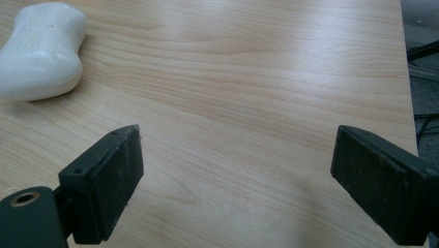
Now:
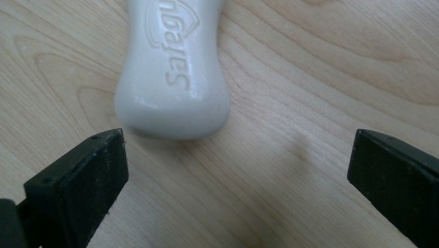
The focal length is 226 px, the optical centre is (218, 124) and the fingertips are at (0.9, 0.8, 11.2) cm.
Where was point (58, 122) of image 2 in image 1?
out of view
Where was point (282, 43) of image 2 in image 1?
[131, 47]
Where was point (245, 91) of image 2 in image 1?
[105, 73]
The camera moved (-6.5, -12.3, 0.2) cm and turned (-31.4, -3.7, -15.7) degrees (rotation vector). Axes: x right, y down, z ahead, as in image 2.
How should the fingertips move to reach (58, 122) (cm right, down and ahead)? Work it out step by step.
In image 1: out of view, so can't triangulate
Depth ~ 11.9 cm
Right of the camera = (x - centre x) * depth / focal length = (58 - 218) * 11.9 / 226 = -8.4 cm
Down from the camera = (y - centre y) * depth / focal length = (122 - 124) * 11.9 / 226 = -0.1 cm
From the fingertips = (right, down, depth) - fingertips = (-8.4, -0.1, 11.9) - (0.9, 0.8, 11.2) = (-9.3, -0.9, 0.7) cm
Between the fingers? no
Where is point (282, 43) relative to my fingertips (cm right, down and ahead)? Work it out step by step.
In image 1: (131, 47)
Lens distortion: small
Corrected for the turn = (131, 47) rotated by (31.4, 3.7, 15.7) degrees = (166, -176)
Disparity in y = -176 - 43 = -219 px
Pixels from centre = -176 - 124 = -300 px
Depth = (focal length * move down - pixels from centre * move ahead) / disparity = (226 * (-12.3) - (-300) * 0.2) / (-219) = (-2779.8 - (-60)) / (-219) = -2719.8 / (-219) = 12.4 cm
Right of the camera = (x - centre x) * depth / focal length = (282 - 218) * 12.4 / 226 = 3.5 cm
Down from the camera = (y - centre y) * depth / focal length = (43 - 124) * 12.4 / 226 = -4.4 cm
From the fingertips = (right, down, depth) - fingertips = (3.5, -4.4, 12.4) - (0.9, 0.8, 11.2) = (2.6, -5.2, 1.2) cm
Between the fingers? no
